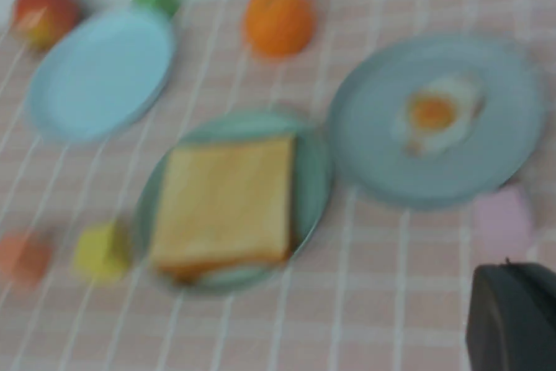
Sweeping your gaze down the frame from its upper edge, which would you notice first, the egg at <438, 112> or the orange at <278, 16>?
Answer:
The orange.
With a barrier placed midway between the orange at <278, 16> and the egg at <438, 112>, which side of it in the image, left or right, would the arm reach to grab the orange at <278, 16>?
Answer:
Left.
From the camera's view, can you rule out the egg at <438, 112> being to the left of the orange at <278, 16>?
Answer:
Yes.
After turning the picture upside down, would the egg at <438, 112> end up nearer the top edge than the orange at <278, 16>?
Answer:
Yes.
